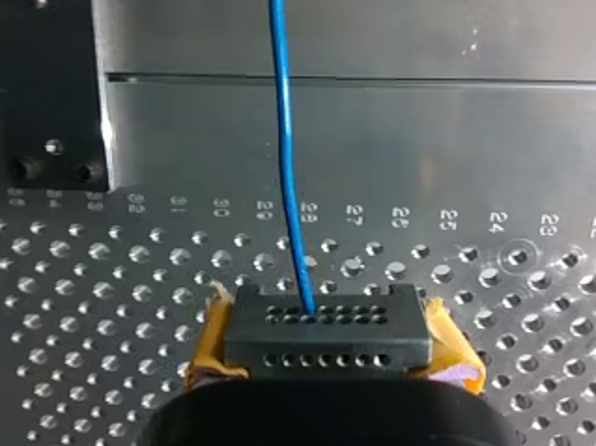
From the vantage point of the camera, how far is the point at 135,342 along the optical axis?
28.2 cm

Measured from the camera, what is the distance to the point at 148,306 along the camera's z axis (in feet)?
0.901

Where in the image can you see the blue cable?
[286, 157]

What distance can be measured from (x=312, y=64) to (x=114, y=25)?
84 mm

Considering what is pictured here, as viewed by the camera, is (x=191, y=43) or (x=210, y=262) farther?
(x=210, y=262)

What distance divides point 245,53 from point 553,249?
15.1cm

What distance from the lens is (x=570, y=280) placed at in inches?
9.19

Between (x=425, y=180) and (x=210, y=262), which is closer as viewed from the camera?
(x=425, y=180)

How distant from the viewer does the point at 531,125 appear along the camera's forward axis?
21.9 cm

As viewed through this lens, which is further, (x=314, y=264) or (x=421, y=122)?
(x=314, y=264)

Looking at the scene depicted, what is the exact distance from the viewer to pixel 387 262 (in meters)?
0.246

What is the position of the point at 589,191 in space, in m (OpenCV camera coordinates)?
(0.116, -0.013, 0.222)

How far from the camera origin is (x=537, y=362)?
24.7 centimetres

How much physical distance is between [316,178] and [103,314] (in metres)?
0.128

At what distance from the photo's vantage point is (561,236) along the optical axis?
229 millimetres

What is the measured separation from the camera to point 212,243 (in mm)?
259

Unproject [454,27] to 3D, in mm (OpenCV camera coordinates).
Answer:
(60, -74, 215)

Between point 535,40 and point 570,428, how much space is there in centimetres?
17.2
